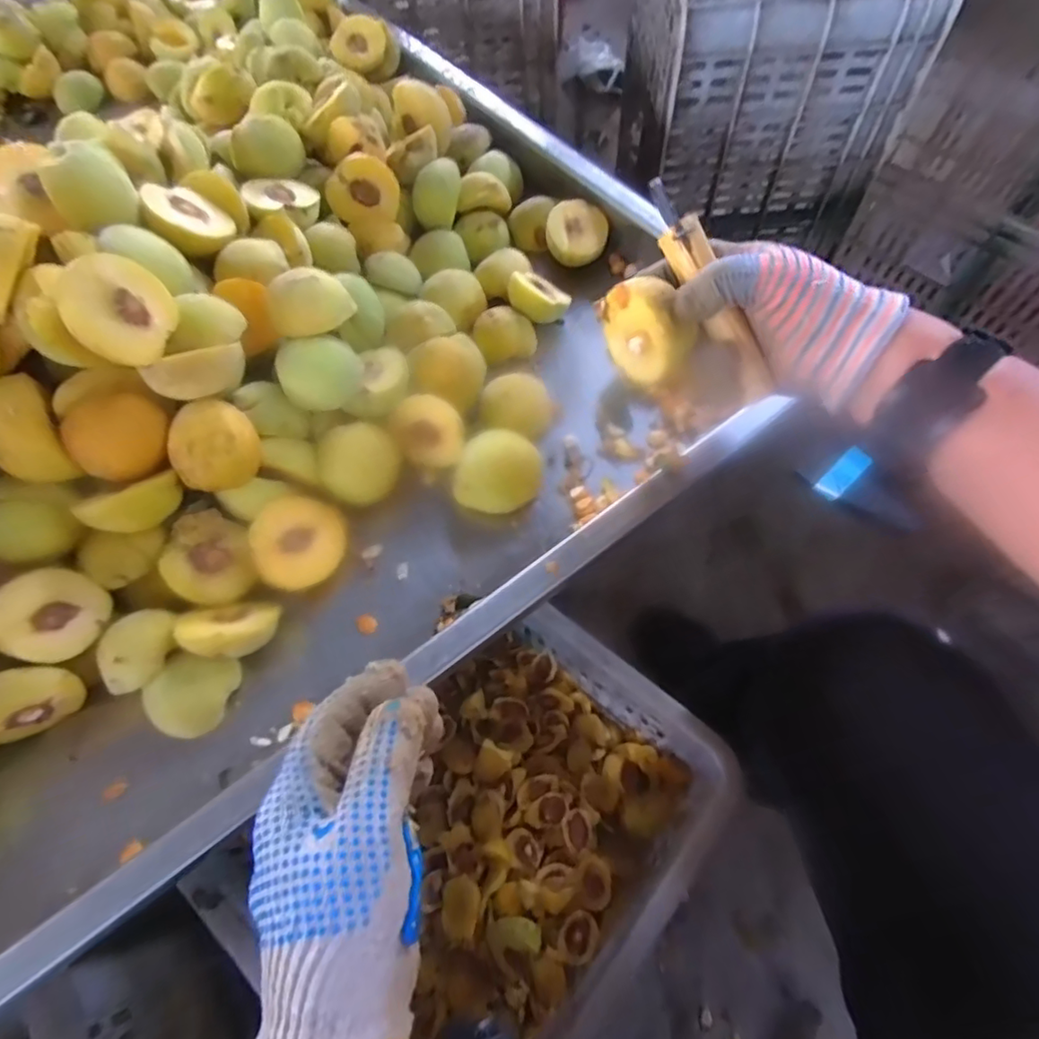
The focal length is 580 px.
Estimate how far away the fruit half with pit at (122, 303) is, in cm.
35.3
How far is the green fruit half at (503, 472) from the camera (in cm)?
43.3
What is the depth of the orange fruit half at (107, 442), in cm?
38.6
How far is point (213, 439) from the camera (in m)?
0.378
